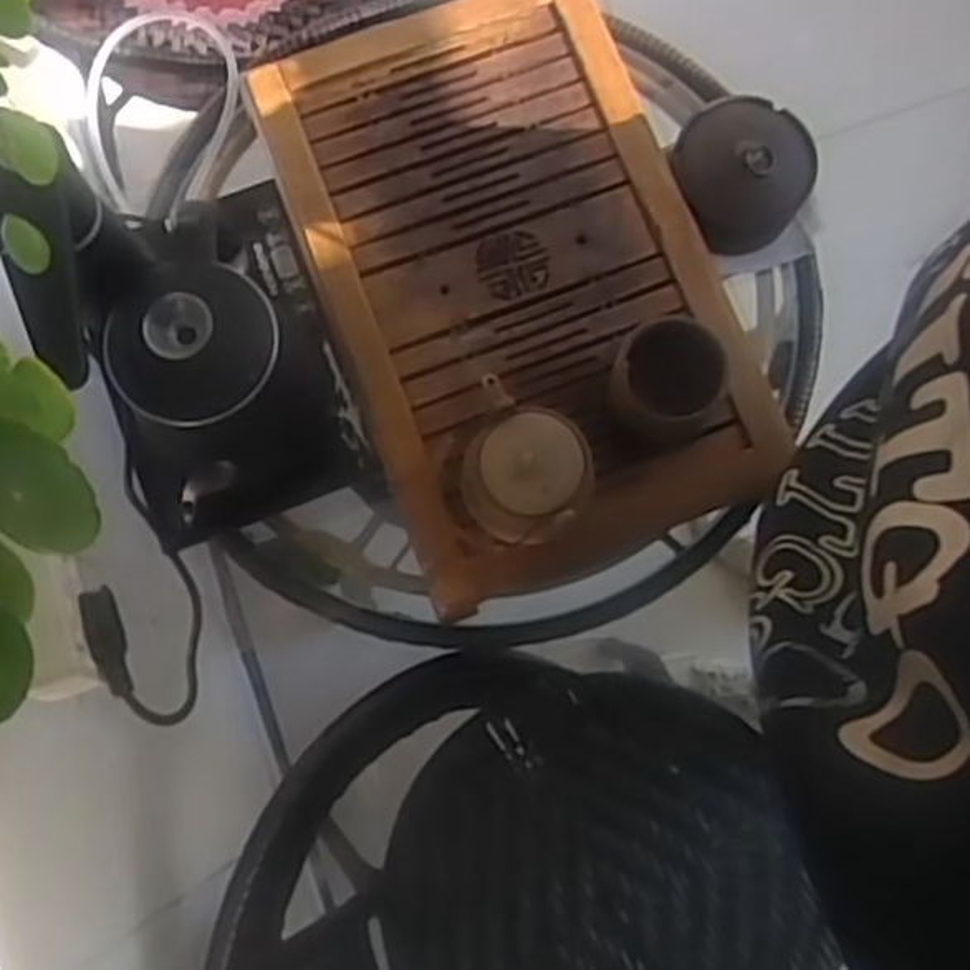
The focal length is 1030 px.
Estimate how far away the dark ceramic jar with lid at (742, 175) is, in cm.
83.3
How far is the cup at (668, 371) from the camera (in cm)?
74.1
